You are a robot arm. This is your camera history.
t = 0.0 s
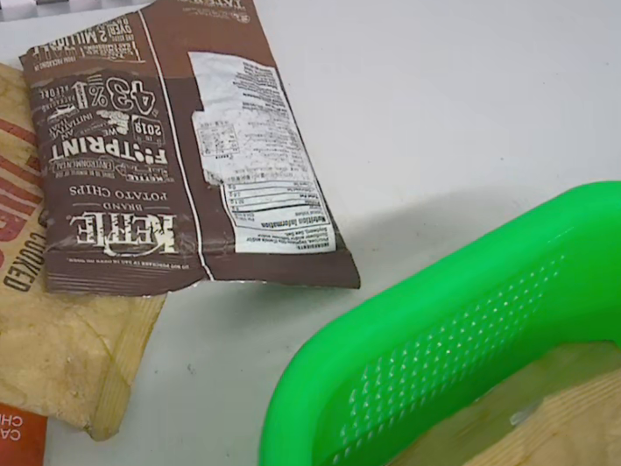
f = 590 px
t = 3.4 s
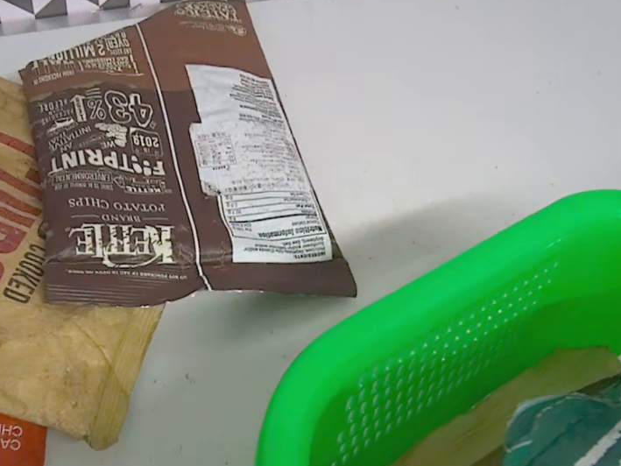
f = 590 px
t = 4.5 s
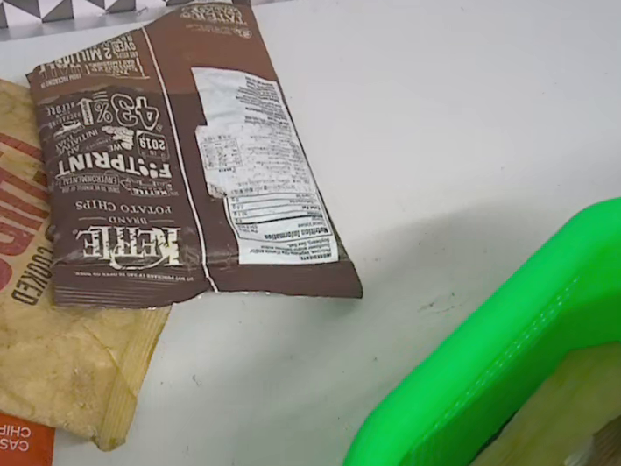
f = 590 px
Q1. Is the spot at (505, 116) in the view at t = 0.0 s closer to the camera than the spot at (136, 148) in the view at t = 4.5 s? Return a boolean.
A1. false

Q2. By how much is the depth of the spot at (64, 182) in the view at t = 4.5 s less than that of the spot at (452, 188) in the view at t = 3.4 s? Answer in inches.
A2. 5.4

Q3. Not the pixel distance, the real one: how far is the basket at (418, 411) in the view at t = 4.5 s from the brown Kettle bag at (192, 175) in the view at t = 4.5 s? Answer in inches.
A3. 7.2

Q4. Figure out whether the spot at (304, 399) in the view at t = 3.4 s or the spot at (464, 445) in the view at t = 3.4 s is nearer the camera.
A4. spot at (304, 399) in the view at t = 3.4 s

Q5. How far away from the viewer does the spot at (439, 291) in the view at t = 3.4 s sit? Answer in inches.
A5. 9.9

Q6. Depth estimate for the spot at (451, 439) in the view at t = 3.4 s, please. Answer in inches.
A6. 11.4

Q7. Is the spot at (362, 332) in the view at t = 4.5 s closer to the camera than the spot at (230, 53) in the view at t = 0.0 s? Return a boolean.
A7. true

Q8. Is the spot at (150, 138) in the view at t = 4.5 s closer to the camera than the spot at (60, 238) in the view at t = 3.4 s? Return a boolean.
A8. false

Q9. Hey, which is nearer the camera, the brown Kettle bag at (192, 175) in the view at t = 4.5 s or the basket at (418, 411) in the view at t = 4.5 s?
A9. basket

